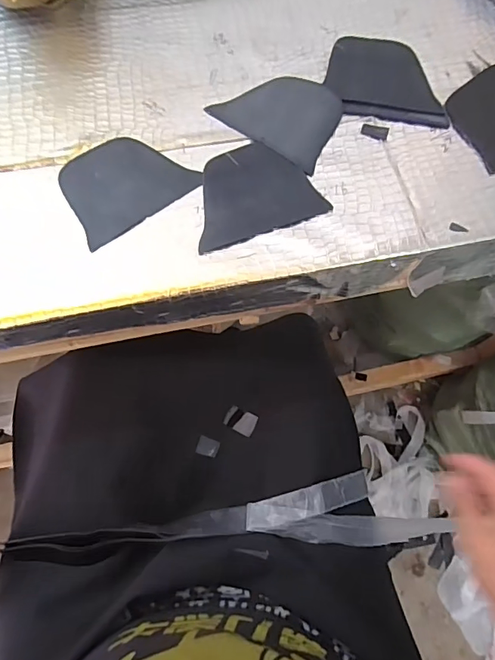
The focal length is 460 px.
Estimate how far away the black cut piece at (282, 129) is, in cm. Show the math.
Edges: (205, 108), (313, 173)
Physical size ≈ 11.9 cm
Size in pixels = √((313 - 205)² + (173 - 108)²) = 126 px
Depth = focal length · physical size / size in pixels = 460 · 11.9 / 126 = 43.4 cm
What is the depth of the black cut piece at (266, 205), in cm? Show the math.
Edges: (199, 251), (333, 206)
Physical size ≈ 12.5 cm
Size in pixels = √((333 - 199)² + (251 - 206)²) = 141 px
Depth = focal length · physical size / size in pixels = 460 · 12.5 / 141 = 40.8 cm
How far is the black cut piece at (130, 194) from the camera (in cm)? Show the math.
Edges: (87, 243), (201, 173)
Physical size ≈ 11.7 cm
Size in pixels = √((201 - 87)² + (243 - 173)²) = 134 px
Depth = focal length · physical size / size in pixels = 460 · 11.7 / 134 = 40.2 cm
